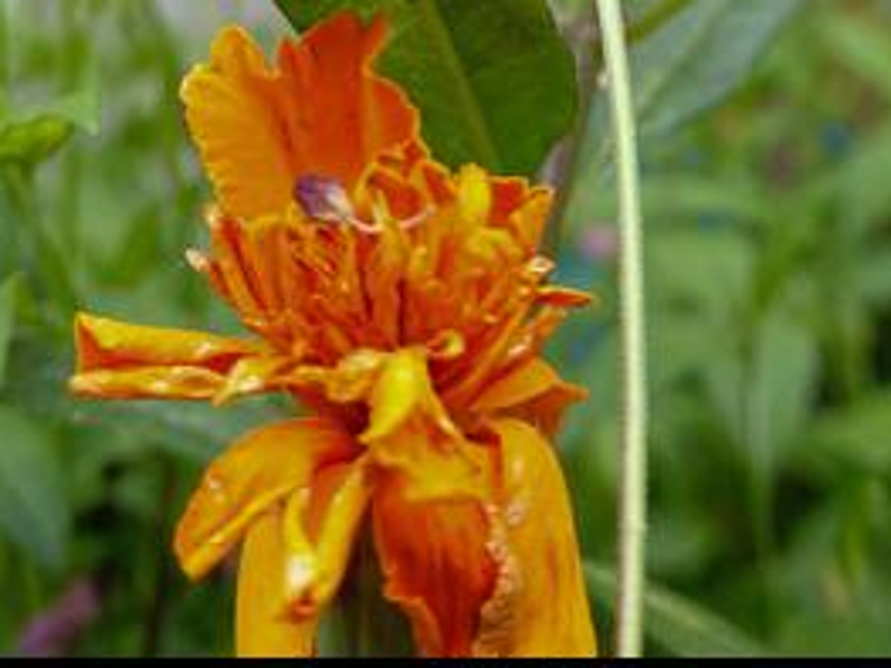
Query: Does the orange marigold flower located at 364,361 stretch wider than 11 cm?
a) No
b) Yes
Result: a) No
